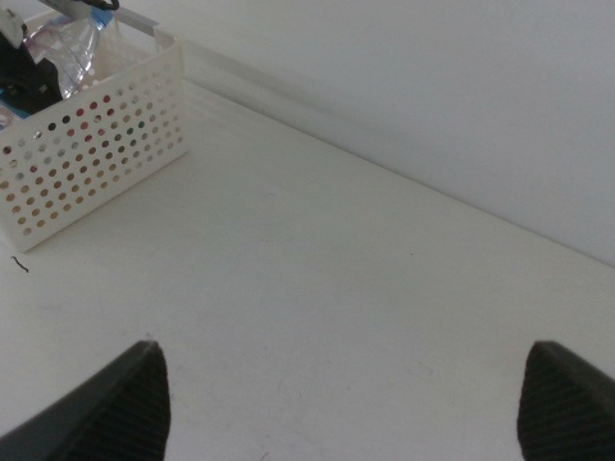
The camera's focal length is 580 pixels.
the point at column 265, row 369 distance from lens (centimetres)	50.5
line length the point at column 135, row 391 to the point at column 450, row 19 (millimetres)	523
